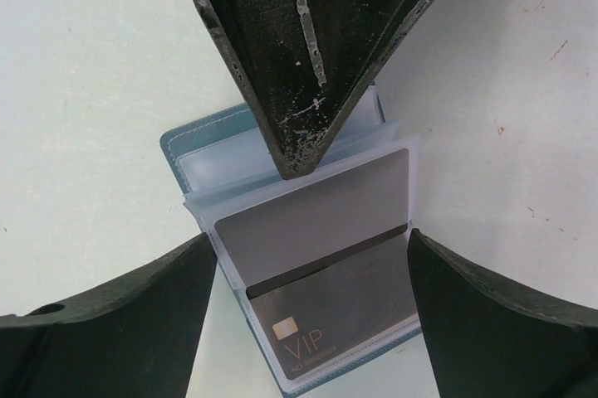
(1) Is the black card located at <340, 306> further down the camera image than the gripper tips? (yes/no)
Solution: yes
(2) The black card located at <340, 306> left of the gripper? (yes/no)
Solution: no
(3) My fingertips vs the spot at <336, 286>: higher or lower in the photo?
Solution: higher
